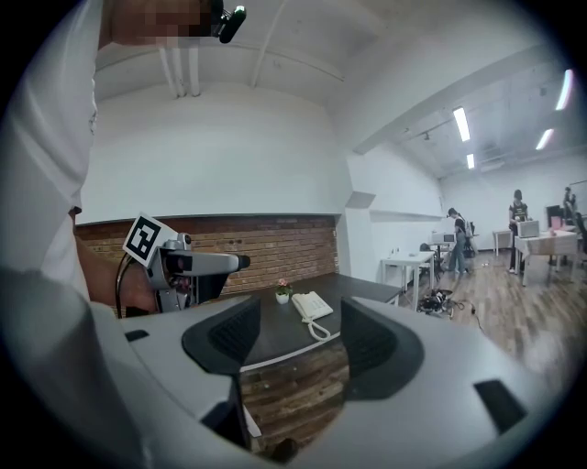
the surface at (360,324) camera range (meters): 0.07
the surface at (299,147) distance to camera (meters): 1.34
depth reading for the surface at (400,238) (meters): 2.22
range the surface at (404,258) to the surface at (400,238) (meters): 0.70
